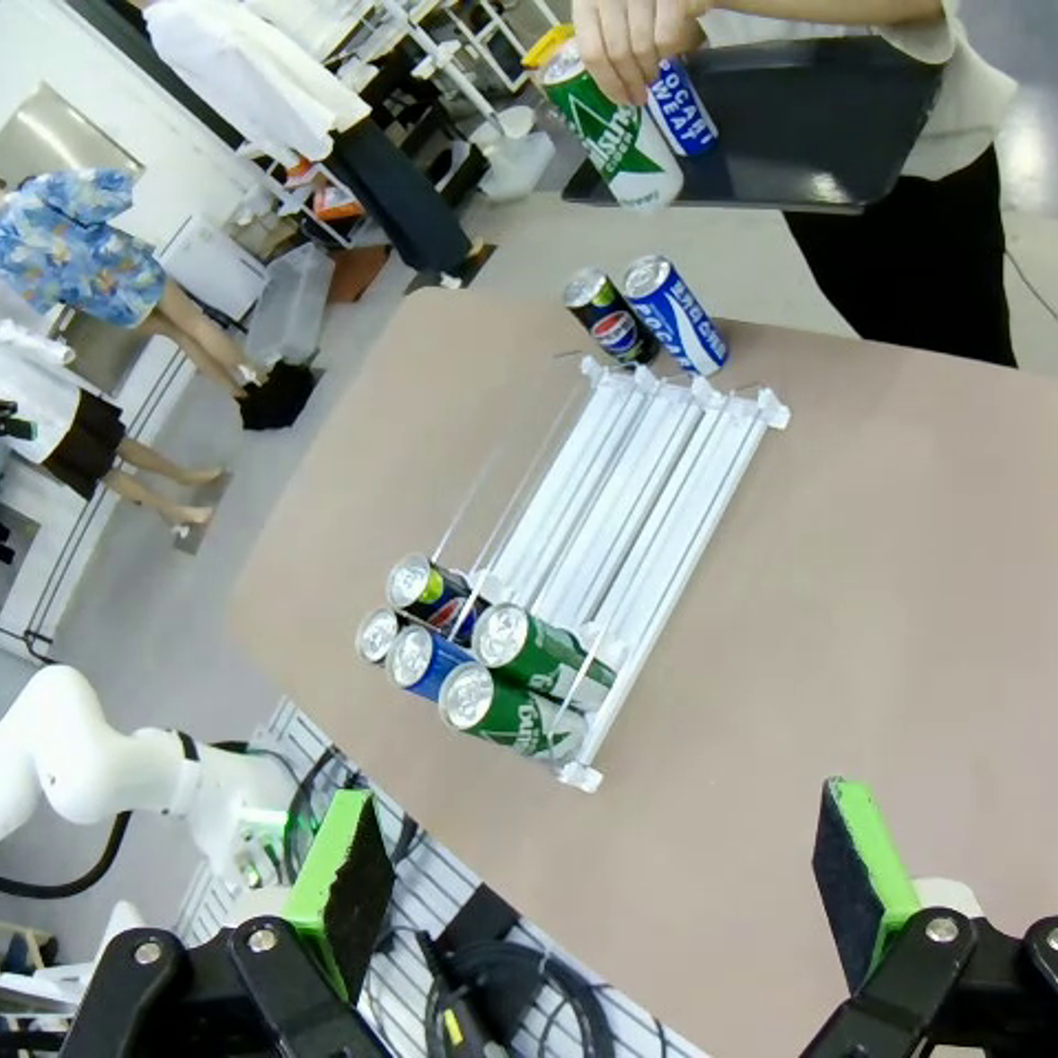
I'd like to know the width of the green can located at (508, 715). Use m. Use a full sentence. The width of the green can located at (508, 715) is 0.044 metres.
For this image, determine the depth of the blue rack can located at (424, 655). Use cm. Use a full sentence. From the viewpoint of this photo, the blue rack can located at (424, 655) is 62.0 centimetres away.
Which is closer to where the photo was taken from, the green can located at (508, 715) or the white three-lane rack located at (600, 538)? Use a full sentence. For the green can located at (508, 715) versus the white three-lane rack located at (600, 538), closer to the camera is the green can.
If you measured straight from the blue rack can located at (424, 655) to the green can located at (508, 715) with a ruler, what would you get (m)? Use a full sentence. The vector from the blue rack can located at (424, 655) to the green can located at (508, 715) has a length of 0.088 metres.
